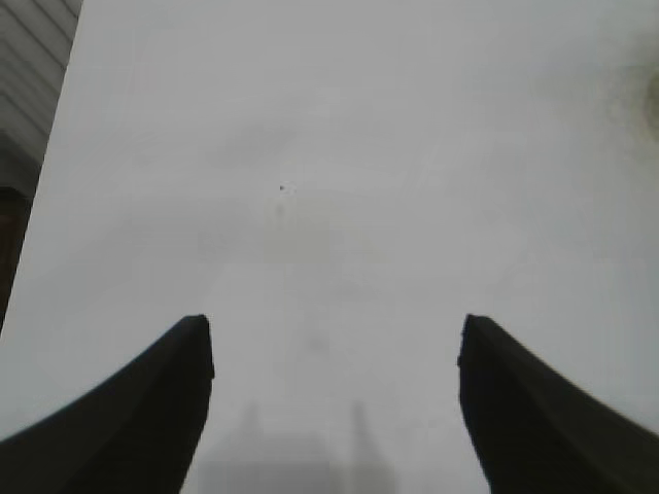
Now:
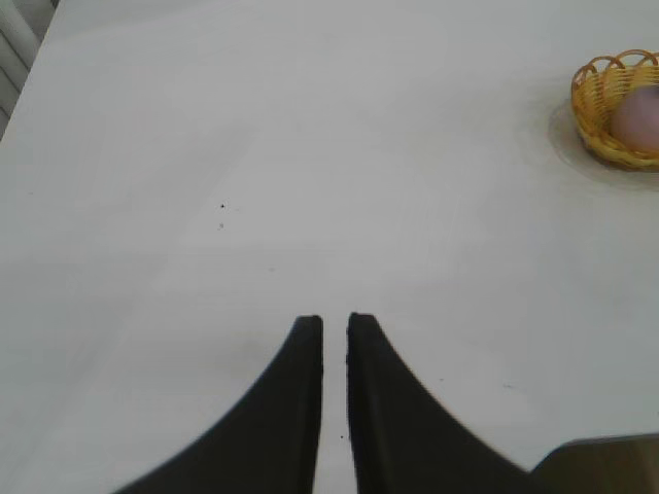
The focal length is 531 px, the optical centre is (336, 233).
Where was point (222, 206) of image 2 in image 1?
[282, 187]
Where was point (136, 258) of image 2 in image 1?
[202, 243]
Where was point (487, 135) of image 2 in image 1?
[576, 107]
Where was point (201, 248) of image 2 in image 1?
[265, 235]
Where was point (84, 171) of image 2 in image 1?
[148, 144]
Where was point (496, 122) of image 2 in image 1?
[589, 91]
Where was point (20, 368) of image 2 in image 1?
[101, 353]
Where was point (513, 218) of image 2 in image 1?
[597, 212]
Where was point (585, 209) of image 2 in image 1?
out of view
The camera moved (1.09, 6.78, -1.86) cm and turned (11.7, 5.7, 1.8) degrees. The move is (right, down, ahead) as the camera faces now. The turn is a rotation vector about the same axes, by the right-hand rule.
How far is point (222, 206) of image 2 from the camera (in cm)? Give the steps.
Same point in image 1: (282, 187)
Lens distortion: small
Without the rotation = (282, 187) rotated by (-11.7, -5.7, -1.8) degrees = (228, 299)
Shift in y = 299 - 206 = 93 px
Pixels from centre = 299 - 233 = 66 px
Depth = (focal length * move down - pixels from centre * move ahead) / shift = (531 * 6.78 - 66 * (-1.86)) / 93 = (3600.18 - (-122.76)) / 93 = 3722.94 / 93 = 40.0 cm
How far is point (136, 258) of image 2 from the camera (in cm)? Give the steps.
Same point in image 1: (202, 243)
Lens distortion: small
Without the rotation = (202, 243) rotated by (-11.7, -5.7, -1.8) degrees = (142, 361)
Shift in y = 361 - 258 = 103 px
Pixels from centre = 361 - 233 = 128 px
Depth = (focal length * move down - pixels from centre * move ahead) / shift = (531 * 6.78 - 128 * (-1.86)) / 103 = (3600.18 - (-238.08)) / 103 = 3838.26 / 103 = 37.3 cm
